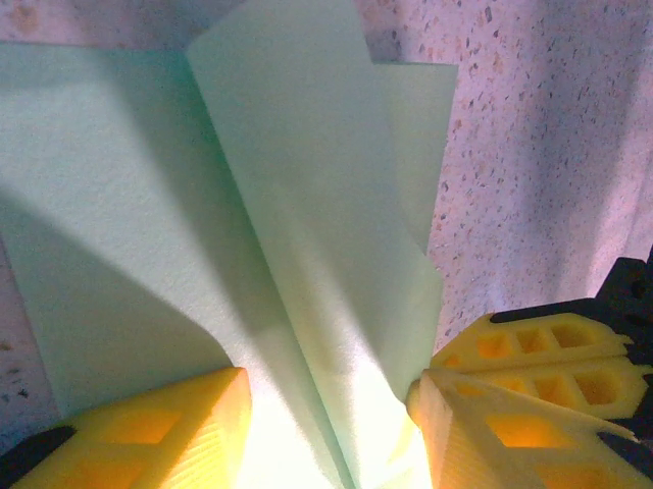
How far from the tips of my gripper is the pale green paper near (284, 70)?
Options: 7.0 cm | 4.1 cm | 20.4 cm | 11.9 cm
7.0 cm
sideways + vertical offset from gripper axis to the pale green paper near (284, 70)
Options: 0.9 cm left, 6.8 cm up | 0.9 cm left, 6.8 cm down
0.9 cm left, 6.8 cm up
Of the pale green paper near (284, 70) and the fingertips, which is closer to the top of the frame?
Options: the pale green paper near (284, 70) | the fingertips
the pale green paper near (284, 70)
